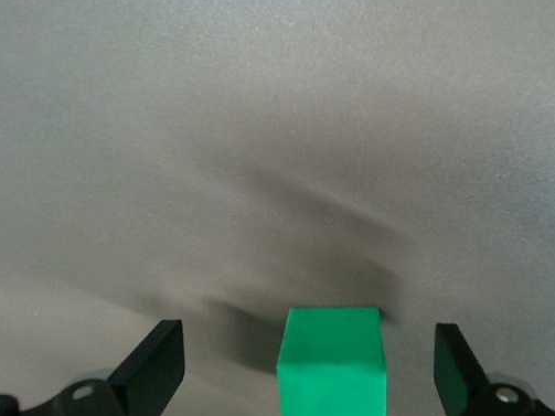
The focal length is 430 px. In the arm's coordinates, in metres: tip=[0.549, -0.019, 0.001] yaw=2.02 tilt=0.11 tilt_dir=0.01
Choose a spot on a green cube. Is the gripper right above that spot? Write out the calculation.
Green cube: at (331, 371)
Spot straight below the gripper: (309, 349)
Gap right in the image ≈ 0.012 m
Gap up in the image ≈ 0.020 m, ignoring height (the point only appears below the landing spot because of the viewpoint)
Image right, in the arm's axes = (cos(yaw), sin(yaw)) = (cos(2.02), sin(2.02)) = (-0.434, 0.901)
Image up, in the arm's axes = (-sin(yaw), cos(yaw)) = (-0.901, -0.434)
Move = gap right × image right + gap up × image up = 0.012 × (-0.434, 0.901) + 0.020 × (-0.901, -0.434) = (-0.023, 0.002) m
New position = tip + move = (0.549, -0.019) + (-0.023, 0.002) = (0.526, -0.017) m
Length of the move = √((-0.023)² + 0.002²) = 0.023 m
Lined up (within 0.02 m)? 0.023 ≥ 0.02, so no
